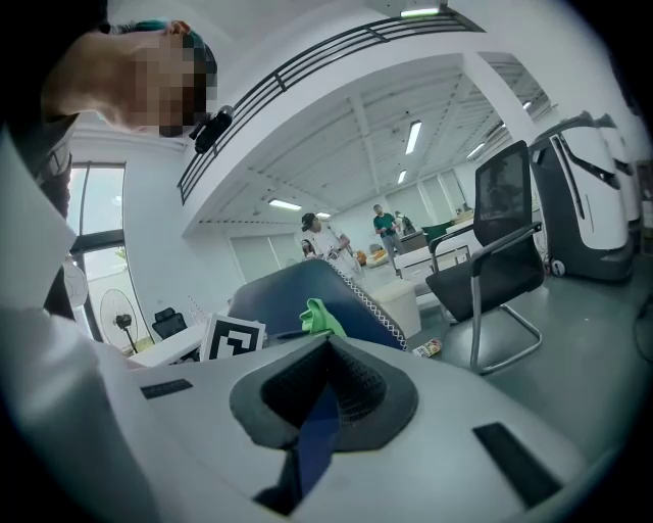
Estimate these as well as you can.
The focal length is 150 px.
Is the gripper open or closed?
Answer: I can't tell for certain from this view whether the gripper is open or closed.
Range to the cloth @ [321, 320]? [centimetres] Return JSON.
Answer: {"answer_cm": 26}
Is the spot at pixel [388, 196] more distant from the camera than 300 centimeters? Return JSON.
Answer: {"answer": true}
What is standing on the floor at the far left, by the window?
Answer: It is a white fan on a stand.
Tell me the distance between the cloth @ [321, 320] and the spot at pixel [321, 123]. [centimetres] Return JSON.
Answer: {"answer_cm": 265}
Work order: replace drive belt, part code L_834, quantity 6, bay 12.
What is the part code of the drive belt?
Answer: The part code is L_834.
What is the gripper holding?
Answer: Nothing that can be seen.
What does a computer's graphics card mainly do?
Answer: It renders the images and video shown on the screen.
